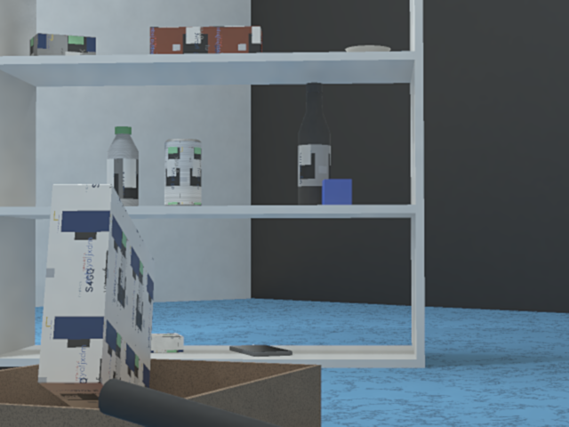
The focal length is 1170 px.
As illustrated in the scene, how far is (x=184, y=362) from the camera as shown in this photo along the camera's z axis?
135.3cm

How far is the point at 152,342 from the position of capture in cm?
213.8

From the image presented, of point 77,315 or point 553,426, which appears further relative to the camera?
point 553,426

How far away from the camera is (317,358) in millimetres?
2027

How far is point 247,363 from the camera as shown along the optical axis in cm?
132.2

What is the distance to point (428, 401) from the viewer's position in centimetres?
154.9

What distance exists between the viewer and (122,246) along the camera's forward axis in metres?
1.193

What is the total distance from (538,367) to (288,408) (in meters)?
0.885

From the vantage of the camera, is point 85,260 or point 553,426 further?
point 553,426

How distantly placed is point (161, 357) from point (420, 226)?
1.667 feet

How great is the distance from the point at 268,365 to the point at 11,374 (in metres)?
0.280

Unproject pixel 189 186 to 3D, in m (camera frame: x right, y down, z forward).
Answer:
(-0.168, -0.048, 2.088)

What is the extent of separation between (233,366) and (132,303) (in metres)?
0.154

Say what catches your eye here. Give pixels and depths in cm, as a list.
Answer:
- box (94,296): 110.8 cm

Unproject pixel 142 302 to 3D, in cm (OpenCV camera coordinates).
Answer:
(-15.8, 9.9, 131.0)

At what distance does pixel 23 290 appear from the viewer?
2.259 metres

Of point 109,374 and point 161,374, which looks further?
point 161,374

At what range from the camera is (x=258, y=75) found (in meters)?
2.189
